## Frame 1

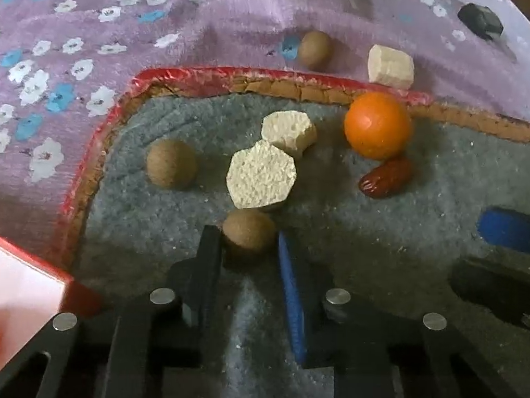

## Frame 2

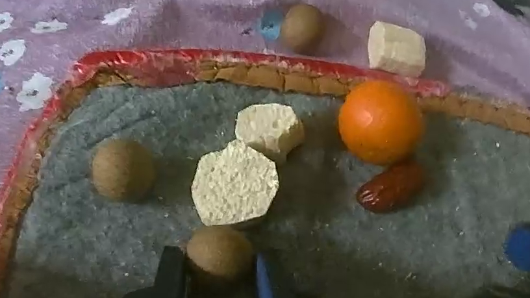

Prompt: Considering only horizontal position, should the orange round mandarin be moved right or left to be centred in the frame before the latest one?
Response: Left.

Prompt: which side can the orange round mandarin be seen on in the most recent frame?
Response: Right.

